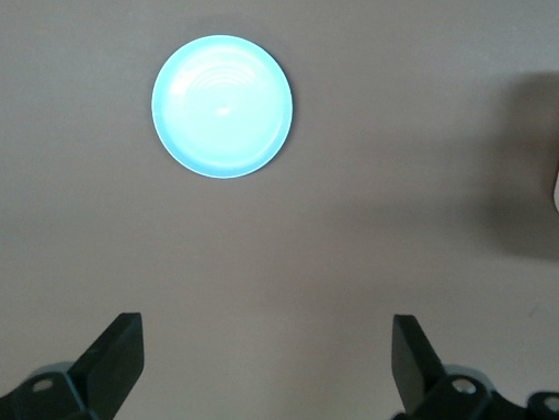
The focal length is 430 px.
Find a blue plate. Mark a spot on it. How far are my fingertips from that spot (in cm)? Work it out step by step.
Where the fingertips would meet: at (267, 338), depth ≈ 16.4 cm
Blue plate: at (220, 97), depth ≈ 56.4 cm
Forward = object depth - fingertip depth = 56.4 - 16.4 = 40.0 cm
Right of the fingertips ≈ -8.7 cm
Down from the fingertips ≈ -17.0 cm
Distance = sqrt(forward^2 + right^2 + down^2) = sqrt(40.0^2 + (-8.7)^2 + (-17.0)^2) = 44.3 cm
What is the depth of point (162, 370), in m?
0.646
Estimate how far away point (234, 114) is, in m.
0.568
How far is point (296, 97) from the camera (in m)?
0.570
